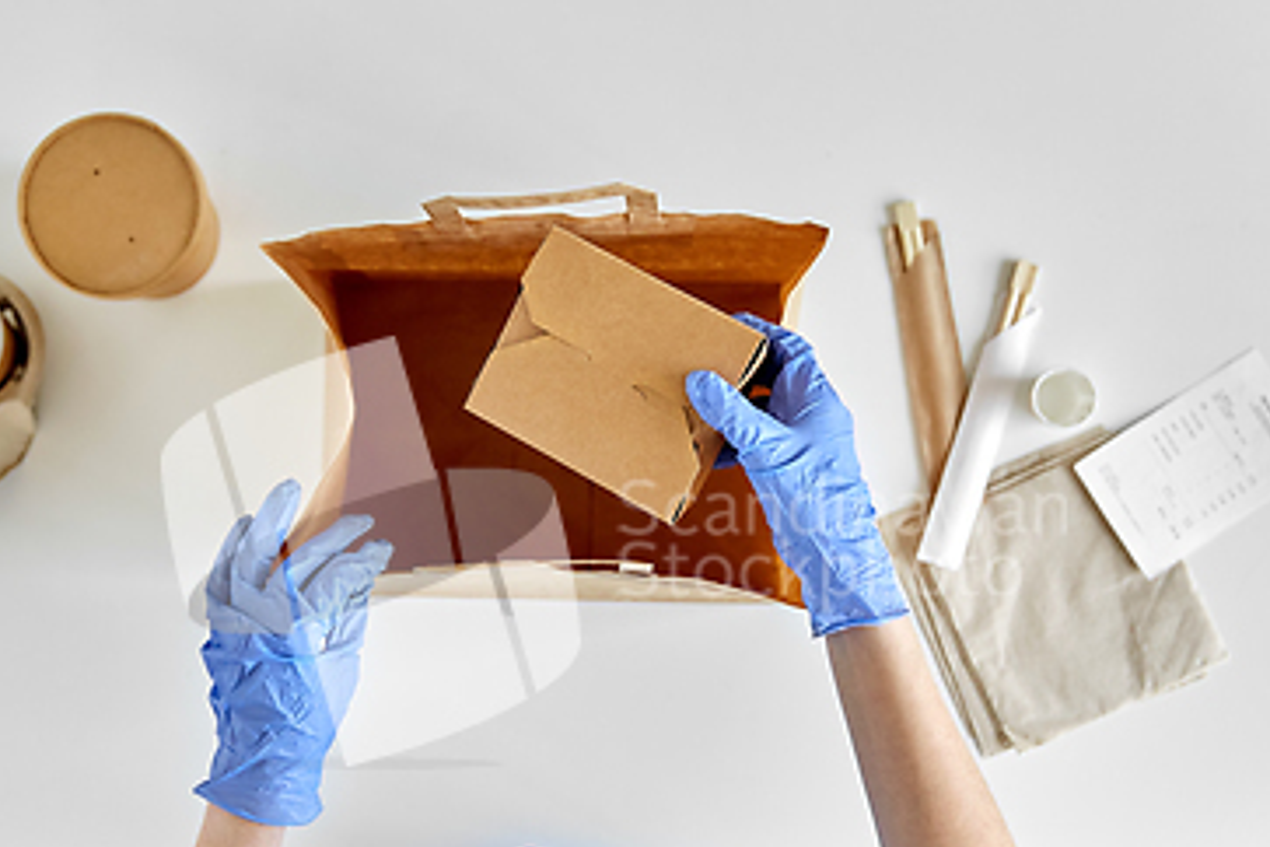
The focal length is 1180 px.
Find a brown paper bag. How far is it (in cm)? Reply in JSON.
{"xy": [484, 460], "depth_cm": 75.9}
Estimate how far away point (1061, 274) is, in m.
0.73
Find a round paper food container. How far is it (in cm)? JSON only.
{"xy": [117, 208], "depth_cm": 65.4}
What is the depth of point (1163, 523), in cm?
73.5
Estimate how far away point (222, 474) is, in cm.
73.2
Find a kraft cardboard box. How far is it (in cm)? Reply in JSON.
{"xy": [614, 372], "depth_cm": 58.6}
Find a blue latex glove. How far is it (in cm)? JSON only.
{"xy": [285, 656], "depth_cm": 66.9}
